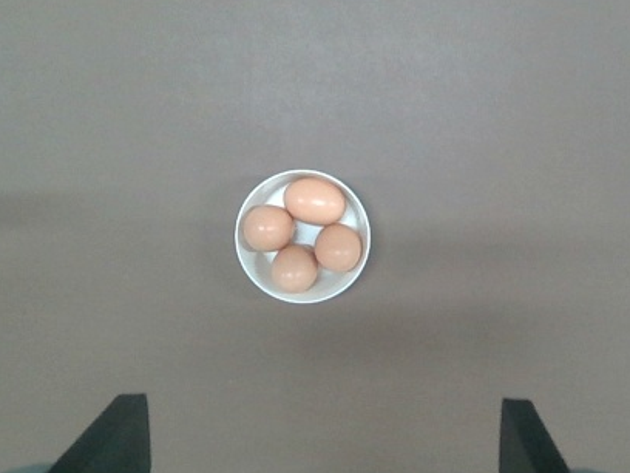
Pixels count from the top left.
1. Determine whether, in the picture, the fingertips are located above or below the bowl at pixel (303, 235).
below
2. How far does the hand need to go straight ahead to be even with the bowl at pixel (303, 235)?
15.8 inches
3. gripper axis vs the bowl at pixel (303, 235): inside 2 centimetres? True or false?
false
